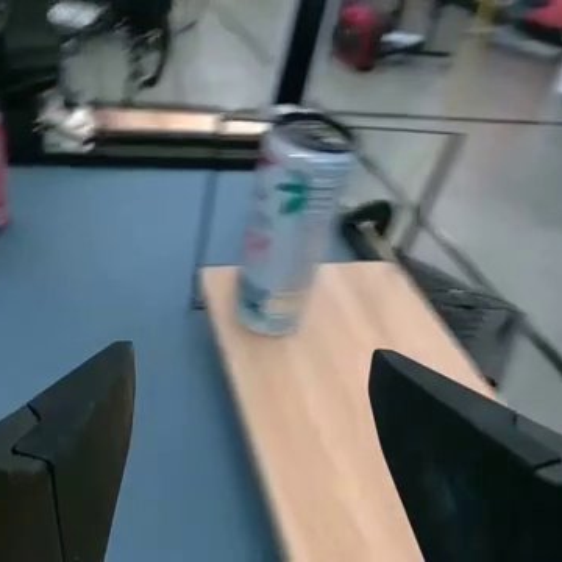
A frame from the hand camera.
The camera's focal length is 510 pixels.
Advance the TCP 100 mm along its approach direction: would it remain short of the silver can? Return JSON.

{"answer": true}

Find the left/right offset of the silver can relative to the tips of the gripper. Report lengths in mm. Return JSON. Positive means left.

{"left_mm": -34}

